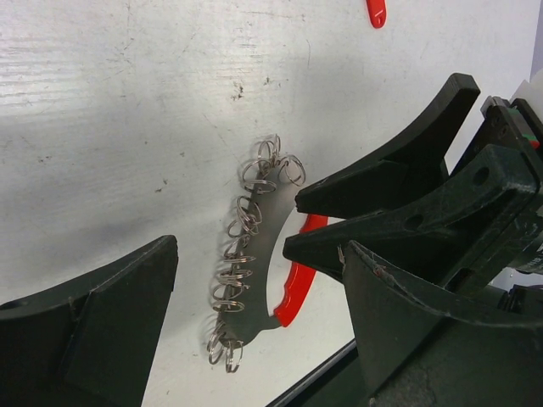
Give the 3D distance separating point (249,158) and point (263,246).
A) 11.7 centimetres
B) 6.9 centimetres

B

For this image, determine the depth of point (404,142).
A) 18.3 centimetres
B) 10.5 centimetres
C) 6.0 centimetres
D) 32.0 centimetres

A

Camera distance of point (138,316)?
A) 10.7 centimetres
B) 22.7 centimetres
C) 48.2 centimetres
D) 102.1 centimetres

A

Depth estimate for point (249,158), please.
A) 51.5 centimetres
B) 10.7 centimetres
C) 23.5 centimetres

C

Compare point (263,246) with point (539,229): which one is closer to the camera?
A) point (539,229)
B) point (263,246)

A

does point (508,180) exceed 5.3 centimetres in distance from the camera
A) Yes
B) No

A

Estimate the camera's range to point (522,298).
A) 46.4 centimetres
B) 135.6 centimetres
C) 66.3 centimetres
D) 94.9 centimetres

A

